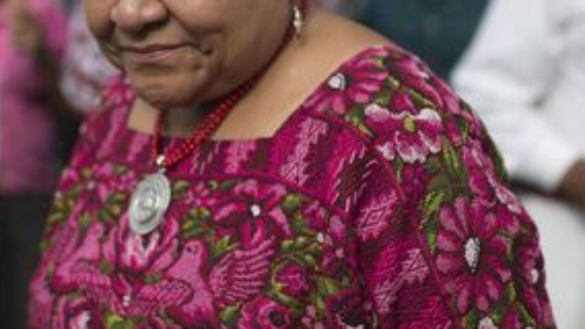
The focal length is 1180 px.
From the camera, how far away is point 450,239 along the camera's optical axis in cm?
141

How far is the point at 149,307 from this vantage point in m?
1.49

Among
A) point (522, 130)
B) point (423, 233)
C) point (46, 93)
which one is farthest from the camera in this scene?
point (46, 93)

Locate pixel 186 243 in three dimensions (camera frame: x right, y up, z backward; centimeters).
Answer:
(-13, -10, -147)

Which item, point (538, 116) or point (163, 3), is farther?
point (538, 116)

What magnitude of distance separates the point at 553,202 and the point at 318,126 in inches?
60.0

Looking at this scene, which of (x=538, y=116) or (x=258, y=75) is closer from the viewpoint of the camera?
(x=258, y=75)

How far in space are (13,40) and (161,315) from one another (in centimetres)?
204

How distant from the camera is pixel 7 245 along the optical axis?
3363 mm

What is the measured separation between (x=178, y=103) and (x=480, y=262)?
43cm

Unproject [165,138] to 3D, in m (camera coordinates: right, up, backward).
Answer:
(-0.17, 0.04, -1.61)

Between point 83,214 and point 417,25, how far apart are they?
119 inches

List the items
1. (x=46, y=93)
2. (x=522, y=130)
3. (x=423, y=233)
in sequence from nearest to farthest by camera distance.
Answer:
1. (x=423, y=233)
2. (x=522, y=130)
3. (x=46, y=93)

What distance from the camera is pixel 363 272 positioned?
143 cm

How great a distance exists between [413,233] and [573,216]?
1.54 m

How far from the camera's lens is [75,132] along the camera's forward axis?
12.5 ft

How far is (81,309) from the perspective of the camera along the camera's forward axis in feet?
5.23

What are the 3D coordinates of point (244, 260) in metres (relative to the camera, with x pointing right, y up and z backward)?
(-0.06, -0.12, -1.43)

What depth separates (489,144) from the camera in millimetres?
1524

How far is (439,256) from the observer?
140 cm

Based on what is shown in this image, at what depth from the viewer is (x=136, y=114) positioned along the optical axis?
1730 mm

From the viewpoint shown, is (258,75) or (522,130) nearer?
(258,75)

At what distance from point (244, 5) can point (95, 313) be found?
463 millimetres
